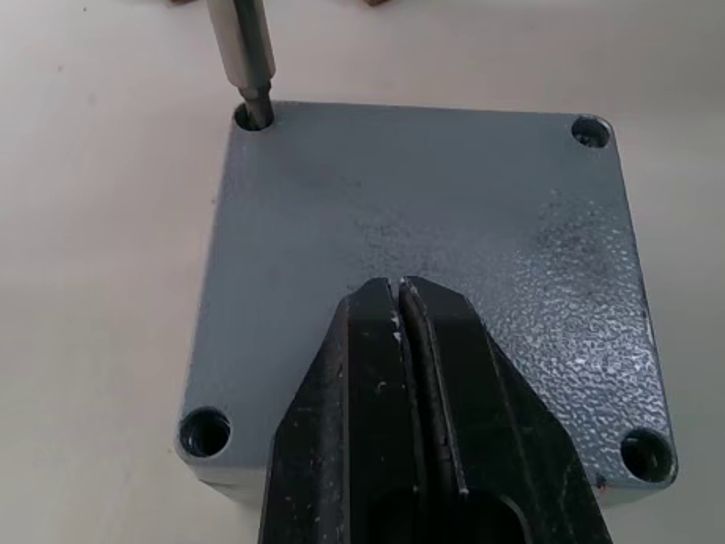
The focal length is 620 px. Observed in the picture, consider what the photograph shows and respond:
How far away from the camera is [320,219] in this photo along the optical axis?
0.107 m

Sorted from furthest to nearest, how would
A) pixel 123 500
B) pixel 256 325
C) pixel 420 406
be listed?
1. pixel 123 500
2. pixel 256 325
3. pixel 420 406

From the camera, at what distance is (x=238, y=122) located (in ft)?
0.374

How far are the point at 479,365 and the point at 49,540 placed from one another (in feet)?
0.311

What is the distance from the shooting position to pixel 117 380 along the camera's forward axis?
13.2 cm

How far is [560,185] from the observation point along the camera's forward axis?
0.368 feet

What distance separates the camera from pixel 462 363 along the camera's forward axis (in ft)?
0.252

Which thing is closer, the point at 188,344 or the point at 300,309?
the point at 300,309

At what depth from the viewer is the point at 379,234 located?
10.6 cm

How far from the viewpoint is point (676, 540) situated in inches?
4.70

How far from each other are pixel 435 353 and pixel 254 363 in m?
0.029

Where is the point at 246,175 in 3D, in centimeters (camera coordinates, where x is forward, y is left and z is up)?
(10.9, 2.1, 1.7)

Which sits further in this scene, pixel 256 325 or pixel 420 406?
pixel 256 325

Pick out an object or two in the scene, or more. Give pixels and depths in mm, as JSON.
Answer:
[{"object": "lid", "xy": [431, 253], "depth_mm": 106}]

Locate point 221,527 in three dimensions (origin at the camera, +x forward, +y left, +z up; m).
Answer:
(0.120, 0.027, -0.049)

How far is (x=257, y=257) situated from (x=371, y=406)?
42 mm

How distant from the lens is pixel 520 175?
11.2cm

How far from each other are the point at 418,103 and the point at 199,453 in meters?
0.127
